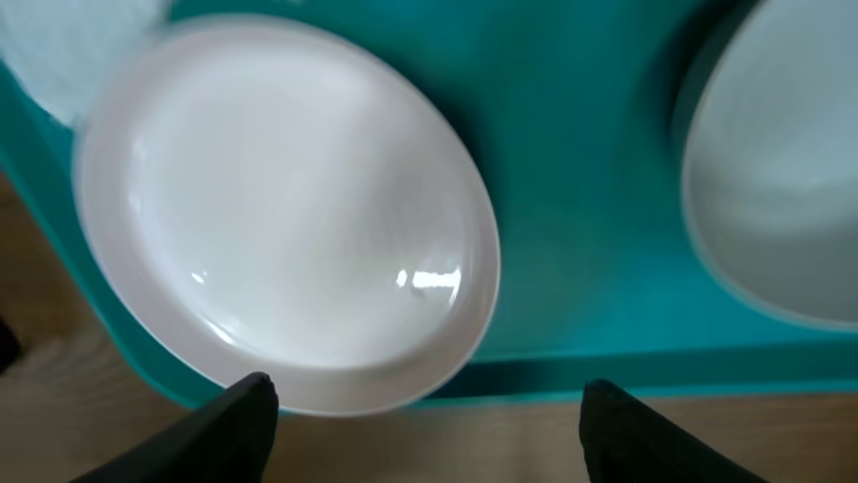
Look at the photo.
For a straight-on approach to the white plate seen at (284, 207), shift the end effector 7 centimetres left and 0 centimetres up.
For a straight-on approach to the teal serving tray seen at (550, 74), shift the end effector 4 centimetres right and 6 centimetres up.
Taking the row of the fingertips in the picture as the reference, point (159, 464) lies below it.
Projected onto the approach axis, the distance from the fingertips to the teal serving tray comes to 10 centimetres.
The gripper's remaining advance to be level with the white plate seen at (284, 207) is 11 centimetres.
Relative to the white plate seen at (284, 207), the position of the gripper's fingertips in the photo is lower.
